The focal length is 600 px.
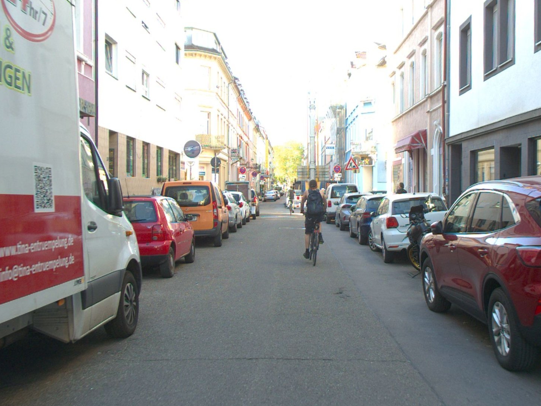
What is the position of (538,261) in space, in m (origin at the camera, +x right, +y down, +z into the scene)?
(2.20, 0.46, 4.81)

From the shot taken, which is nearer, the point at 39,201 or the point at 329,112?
the point at 39,201

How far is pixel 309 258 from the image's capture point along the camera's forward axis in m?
13.1

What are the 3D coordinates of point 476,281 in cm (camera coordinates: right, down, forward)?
(219, 79, 628)

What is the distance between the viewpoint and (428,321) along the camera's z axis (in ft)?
24.0

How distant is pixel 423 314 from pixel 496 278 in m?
2.23

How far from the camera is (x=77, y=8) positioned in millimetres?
5097

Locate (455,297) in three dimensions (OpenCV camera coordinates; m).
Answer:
(2.27, 1.10, 7.24)

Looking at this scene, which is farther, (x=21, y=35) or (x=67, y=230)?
(x=67, y=230)

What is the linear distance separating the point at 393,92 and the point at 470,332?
93.2 feet

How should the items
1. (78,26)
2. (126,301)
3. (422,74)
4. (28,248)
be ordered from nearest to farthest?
(28,248) → (78,26) → (126,301) → (422,74)

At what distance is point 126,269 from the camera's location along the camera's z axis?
20.8 ft

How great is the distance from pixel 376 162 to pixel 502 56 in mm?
32507

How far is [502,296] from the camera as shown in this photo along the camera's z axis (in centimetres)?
548

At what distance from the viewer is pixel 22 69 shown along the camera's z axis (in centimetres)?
405

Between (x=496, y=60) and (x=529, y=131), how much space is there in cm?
373

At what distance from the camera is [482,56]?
17.7 m

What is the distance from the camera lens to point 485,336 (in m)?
6.58

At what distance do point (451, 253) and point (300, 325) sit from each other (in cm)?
195

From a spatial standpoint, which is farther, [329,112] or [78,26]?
[329,112]

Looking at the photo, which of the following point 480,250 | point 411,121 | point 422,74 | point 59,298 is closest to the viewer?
point 59,298

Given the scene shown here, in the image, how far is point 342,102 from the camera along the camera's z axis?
6011 centimetres

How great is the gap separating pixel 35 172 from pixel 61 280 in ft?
2.72
